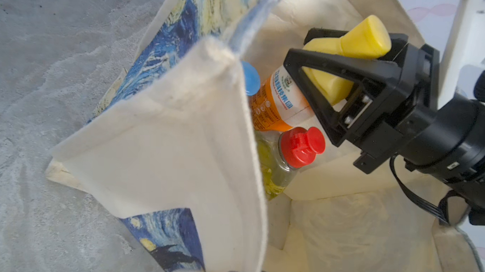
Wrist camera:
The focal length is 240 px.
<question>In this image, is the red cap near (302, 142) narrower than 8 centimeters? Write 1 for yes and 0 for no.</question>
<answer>1</answer>
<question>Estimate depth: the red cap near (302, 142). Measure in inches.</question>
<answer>7.3 inches</answer>
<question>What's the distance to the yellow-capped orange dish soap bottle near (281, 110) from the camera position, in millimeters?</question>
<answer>218 millimeters</answer>
